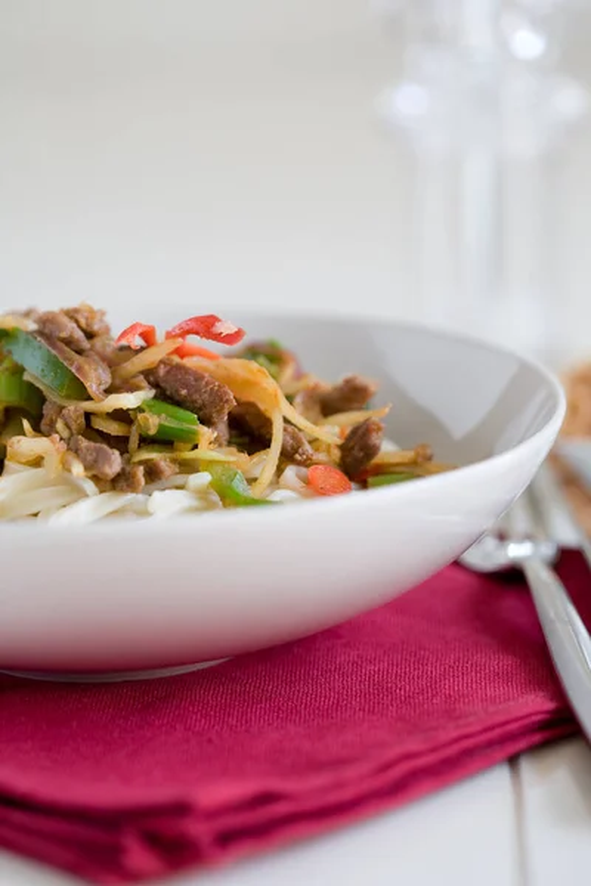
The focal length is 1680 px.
Tell me the width of the red chili pepper slice seen at (209,330) in the real world. (in m) Roughly is fine. Return JSON.
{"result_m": 0.01}
Tell me the width of the green vegetable piece seen at (232,486) in the real world. (in m) Roughly is fine. Return JSON.
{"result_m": 0.01}
Okay, and how long is the sliced meat seen at (194,390) in m? Roughly is fine. Return JSON.
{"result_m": 0.03}
What's the depth of the sliced meat seen at (194,390) in this frame in m? Roughly is fine. Return JSON.
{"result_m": 0.59}
What's the length of the vector from the green vegetable piece seen at (232,486) to the sliced meat seen at (194,390) in m? Roughly is fine. Return JSON.
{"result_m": 0.04}
